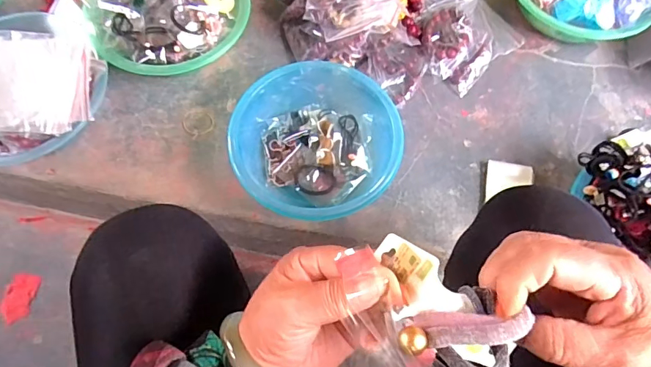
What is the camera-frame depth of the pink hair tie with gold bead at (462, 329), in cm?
23.6
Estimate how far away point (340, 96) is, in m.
0.594
